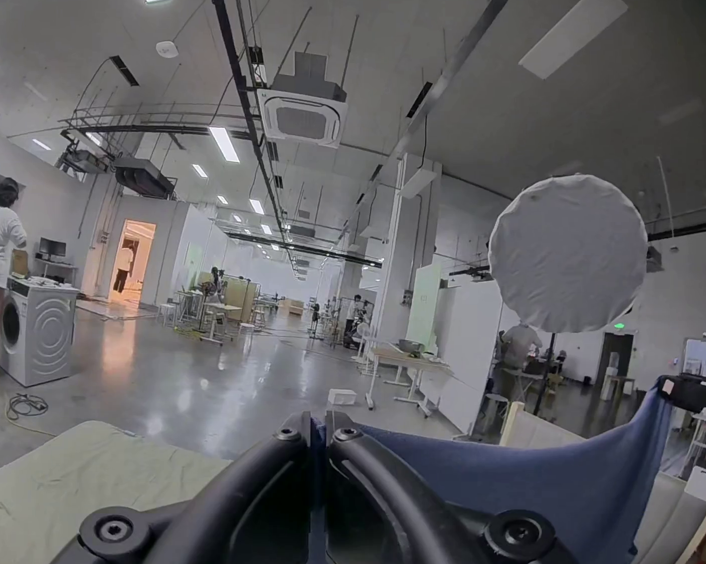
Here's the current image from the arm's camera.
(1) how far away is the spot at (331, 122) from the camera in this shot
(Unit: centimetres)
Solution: 305.0
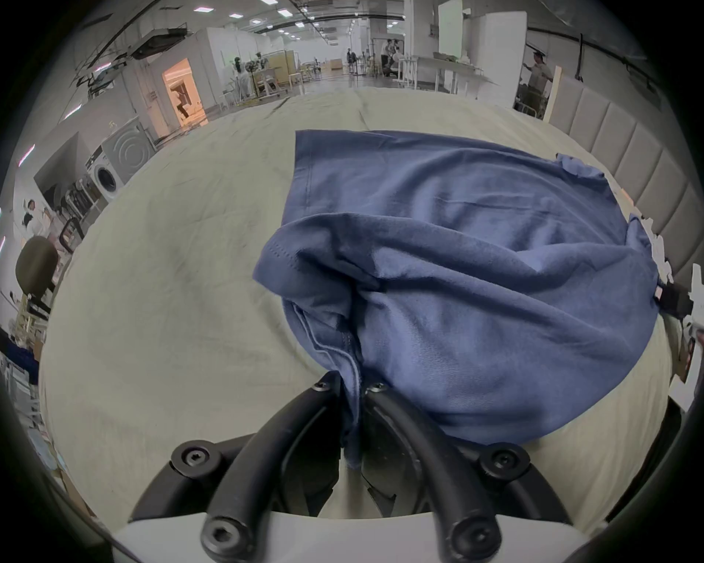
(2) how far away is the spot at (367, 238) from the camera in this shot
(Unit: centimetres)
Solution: 11.9
